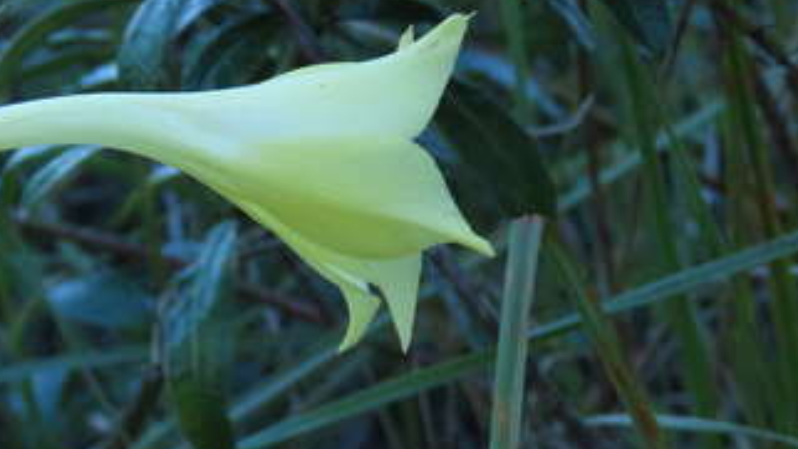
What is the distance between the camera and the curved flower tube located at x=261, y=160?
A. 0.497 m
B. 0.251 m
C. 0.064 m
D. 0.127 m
B. 0.251 m
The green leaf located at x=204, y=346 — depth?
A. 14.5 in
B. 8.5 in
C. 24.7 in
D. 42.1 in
A. 14.5 in
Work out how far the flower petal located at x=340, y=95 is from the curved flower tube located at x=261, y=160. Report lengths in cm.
1.2 cm.
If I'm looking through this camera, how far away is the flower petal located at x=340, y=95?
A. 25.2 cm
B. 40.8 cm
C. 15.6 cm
A. 25.2 cm
